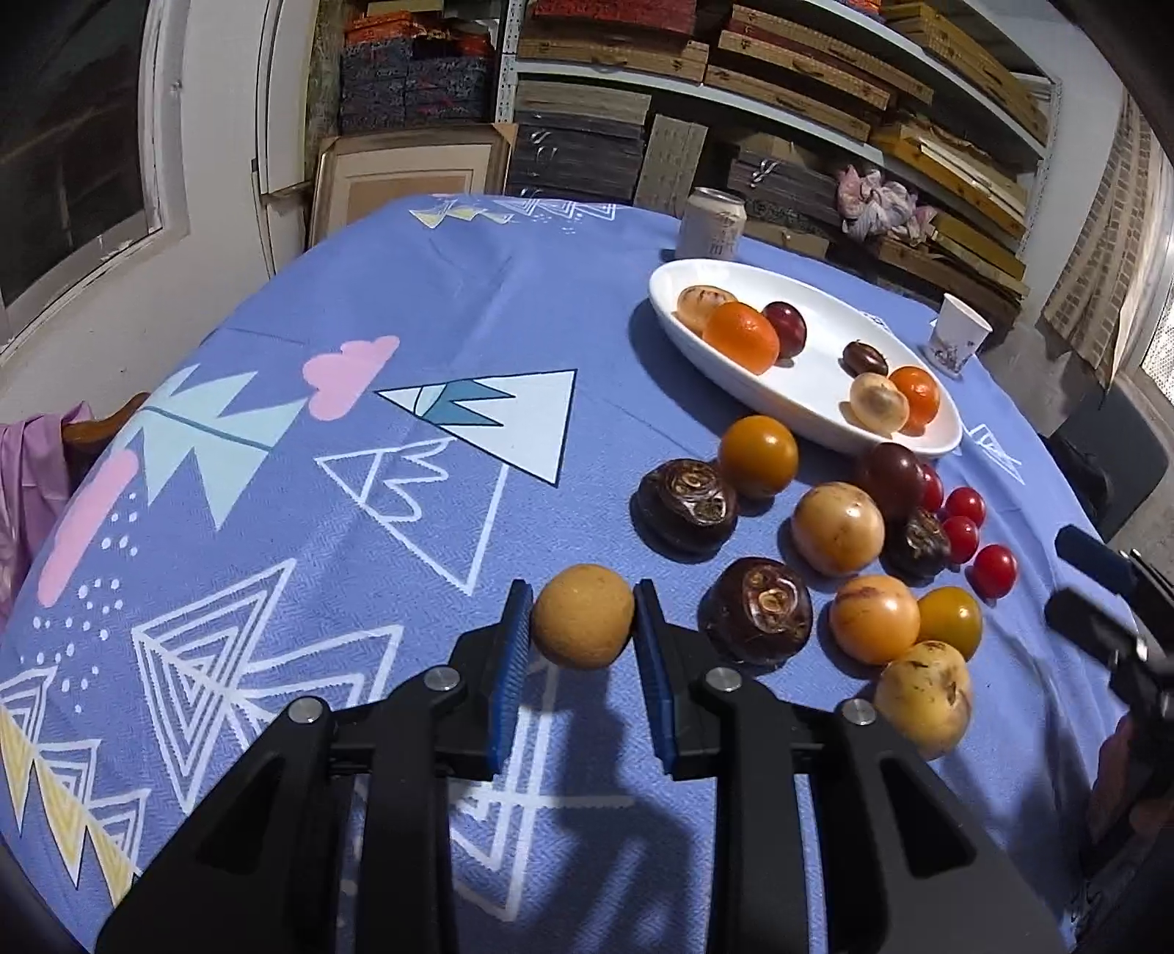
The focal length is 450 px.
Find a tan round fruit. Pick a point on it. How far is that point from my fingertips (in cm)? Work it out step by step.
Where the fingertips would meet: pixel (578, 601), depth ≈ 13.1 cm
Tan round fruit: pixel (582, 615), depth ≈ 10.6 cm
Ahead = object depth - fingertip depth = 10.6 - 13.1 = -2.5 cm
Right of the fingertips ≈ 0.1 cm
Down from the fingertips ≈ -0.3 cm
Total distance = sqrt(ahead^2 + right^2 + down^2) = sqrt((-2.5)^2 + 0.1^2 + (-0.3)^2) = 2.5 cm
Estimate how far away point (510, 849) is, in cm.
9.6
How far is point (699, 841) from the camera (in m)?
0.102
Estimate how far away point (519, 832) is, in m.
0.100
